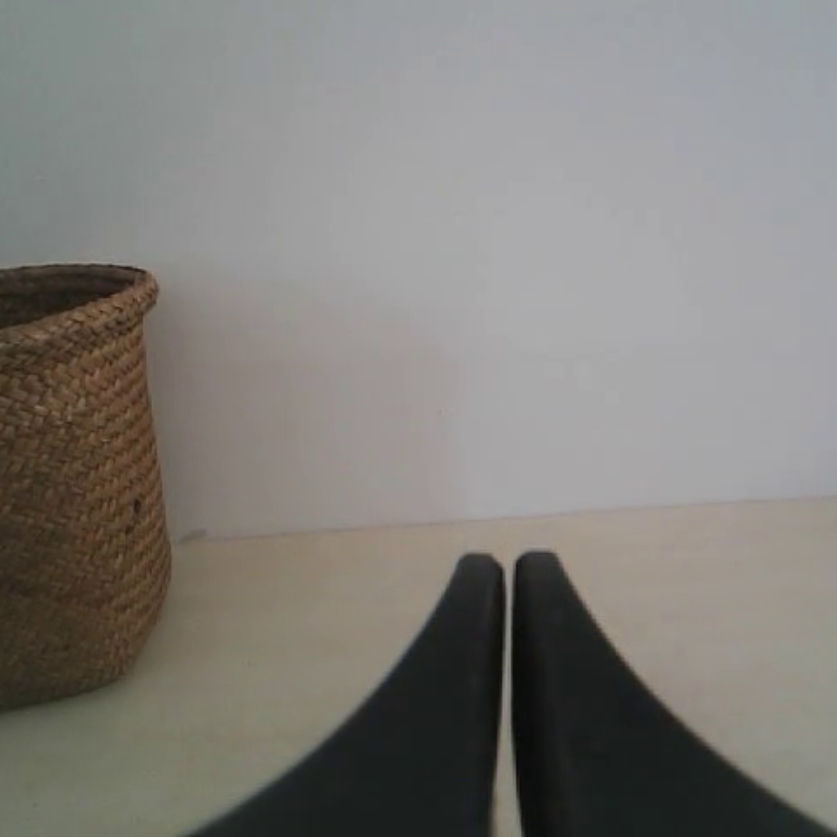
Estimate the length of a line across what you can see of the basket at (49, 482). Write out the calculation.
Actual size ≈ 28.6 cm
Edge pixels: (67, 265), (67, 696)
Size in the image = 696 - 265 = 431 px
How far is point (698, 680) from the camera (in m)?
0.529
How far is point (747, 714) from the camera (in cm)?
50.1
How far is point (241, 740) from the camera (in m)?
0.498
